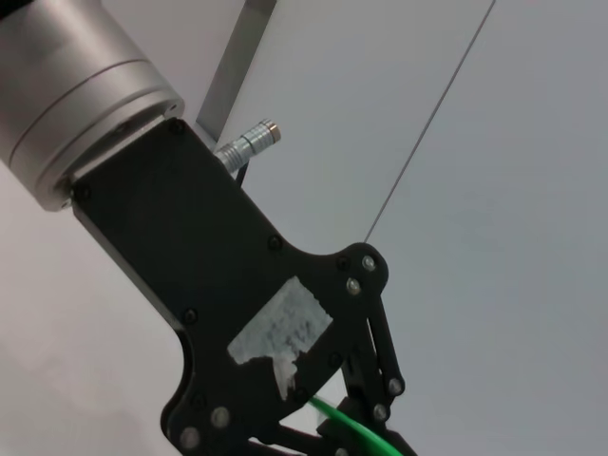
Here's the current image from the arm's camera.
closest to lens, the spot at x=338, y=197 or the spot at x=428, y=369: The spot at x=428, y=369
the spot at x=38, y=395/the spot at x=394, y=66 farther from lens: The spot at x=394, y=66
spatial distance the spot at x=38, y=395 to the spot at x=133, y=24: 37 centimetres
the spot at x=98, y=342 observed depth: 36 centimetres
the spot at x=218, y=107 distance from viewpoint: 68 centimetres
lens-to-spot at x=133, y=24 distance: 54 centimetres
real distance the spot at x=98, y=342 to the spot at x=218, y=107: 38 centimetres
